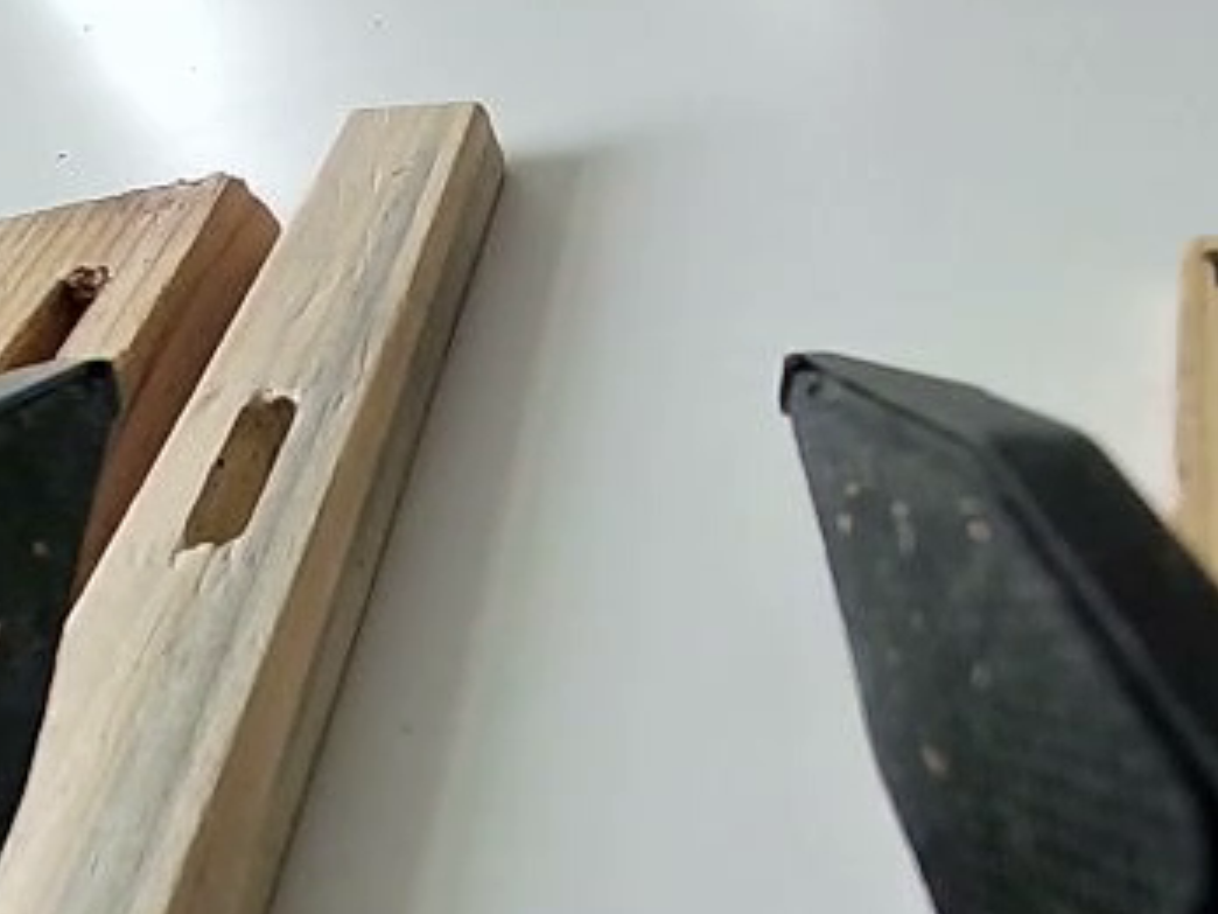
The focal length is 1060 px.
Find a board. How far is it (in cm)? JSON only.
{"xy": [204, 649], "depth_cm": 13.8}
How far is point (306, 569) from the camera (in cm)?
14.7
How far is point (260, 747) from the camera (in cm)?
13.2
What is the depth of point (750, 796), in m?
0.12
